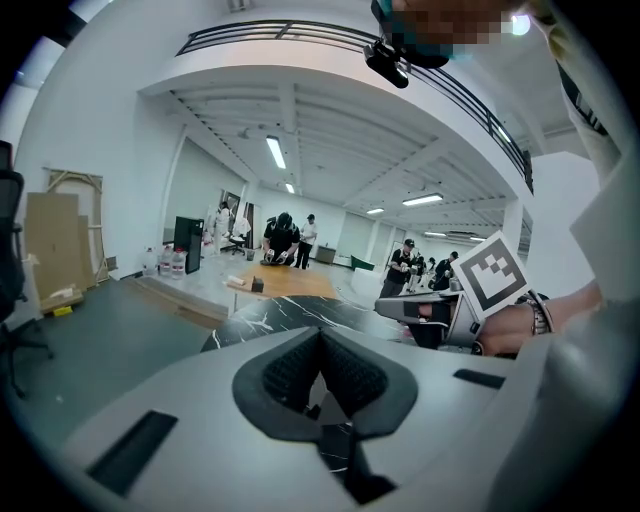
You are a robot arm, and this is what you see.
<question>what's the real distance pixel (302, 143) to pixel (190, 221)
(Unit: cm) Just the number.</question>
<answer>268</answer>
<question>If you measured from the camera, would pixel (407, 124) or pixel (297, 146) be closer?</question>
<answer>pixel (407, 124)</answer>
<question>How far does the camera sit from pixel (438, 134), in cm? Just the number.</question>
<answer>112</answer>
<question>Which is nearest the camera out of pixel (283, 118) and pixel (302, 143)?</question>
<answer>pixel (283, 118)</answer>
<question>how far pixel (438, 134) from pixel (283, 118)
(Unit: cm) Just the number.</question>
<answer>202</answer>
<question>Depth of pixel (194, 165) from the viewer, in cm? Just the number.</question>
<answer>248</answer>
